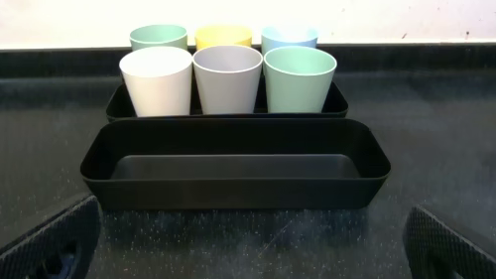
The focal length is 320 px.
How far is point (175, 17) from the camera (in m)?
0.455
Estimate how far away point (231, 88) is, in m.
0.323
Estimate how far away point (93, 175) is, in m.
0.278
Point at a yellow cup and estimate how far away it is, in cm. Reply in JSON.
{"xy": [214, 35], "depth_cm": 42.3}
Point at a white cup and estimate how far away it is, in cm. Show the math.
Location: (157, 66)
Edges: (155, 46), (158, 115)
Size in pixels = √((158 − 155)² + (115 − 46)²) = 69 px
Physical size ≈ 7.5 cm
Distance from the camera = focal length × physical size / size in pixels = 320 × 7.5 / 69 = 34.8 cm
